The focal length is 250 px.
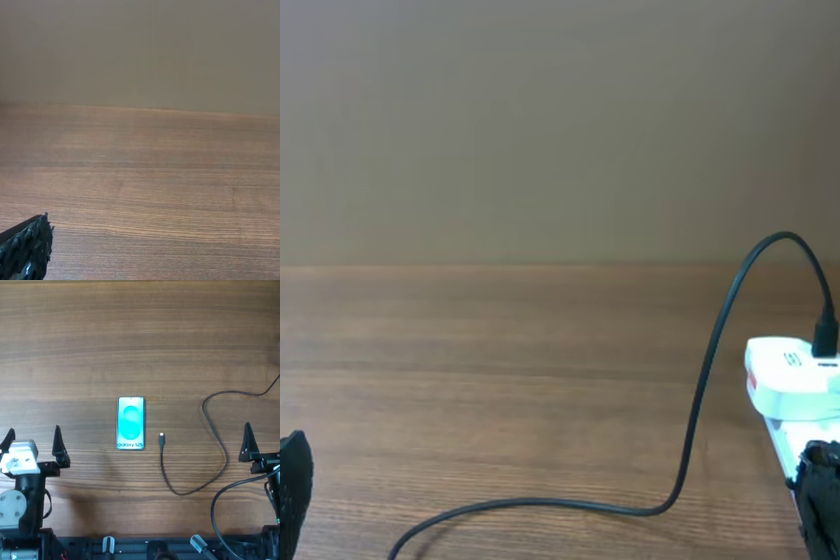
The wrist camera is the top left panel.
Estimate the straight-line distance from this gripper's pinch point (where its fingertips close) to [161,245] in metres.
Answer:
0.213

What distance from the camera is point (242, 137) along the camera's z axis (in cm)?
49.7

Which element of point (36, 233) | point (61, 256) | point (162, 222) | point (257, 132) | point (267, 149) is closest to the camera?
point (36, 233)

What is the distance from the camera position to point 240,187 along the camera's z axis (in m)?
0.367

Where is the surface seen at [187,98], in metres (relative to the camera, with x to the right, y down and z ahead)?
(0.117, -0.102, 0.608)

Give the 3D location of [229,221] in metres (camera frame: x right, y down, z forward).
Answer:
(0.115, 0.105, 0.312)

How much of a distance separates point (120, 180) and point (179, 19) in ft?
1.176

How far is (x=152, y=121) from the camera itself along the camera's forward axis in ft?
1.874

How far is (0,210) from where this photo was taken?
352 millimetres

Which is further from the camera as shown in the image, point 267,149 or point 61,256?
point 267,149

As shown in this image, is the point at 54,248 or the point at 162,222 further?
the point at 162,222

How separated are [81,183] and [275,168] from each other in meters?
0.317

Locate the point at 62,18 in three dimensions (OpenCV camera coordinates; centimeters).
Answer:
(-16.3, -26.1, 56.4)

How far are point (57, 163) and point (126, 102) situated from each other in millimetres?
260

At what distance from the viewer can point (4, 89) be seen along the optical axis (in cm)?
67.6

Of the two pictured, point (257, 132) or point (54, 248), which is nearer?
point (54, 248)

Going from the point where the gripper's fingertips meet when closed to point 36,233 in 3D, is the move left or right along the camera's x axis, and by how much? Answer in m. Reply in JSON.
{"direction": "left", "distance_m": 0.047}

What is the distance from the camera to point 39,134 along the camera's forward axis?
53.3 cm

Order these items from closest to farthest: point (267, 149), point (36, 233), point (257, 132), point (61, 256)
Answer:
1. point (36, 233)
2. point (61, 256)
3. point (267, 149)
4. point (257, 132)

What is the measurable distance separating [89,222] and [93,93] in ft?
1.271

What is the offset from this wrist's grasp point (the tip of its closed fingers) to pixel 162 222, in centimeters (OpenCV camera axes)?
(1.6, 7.0, 22.3)

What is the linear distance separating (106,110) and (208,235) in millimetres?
414

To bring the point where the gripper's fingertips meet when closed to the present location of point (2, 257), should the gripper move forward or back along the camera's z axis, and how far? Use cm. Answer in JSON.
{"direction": "back", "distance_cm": 2.0}

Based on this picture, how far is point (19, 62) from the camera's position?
634 millimetres

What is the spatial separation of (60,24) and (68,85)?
13.6cm

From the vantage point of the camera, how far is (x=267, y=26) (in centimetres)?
49.9

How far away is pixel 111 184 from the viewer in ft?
1.275
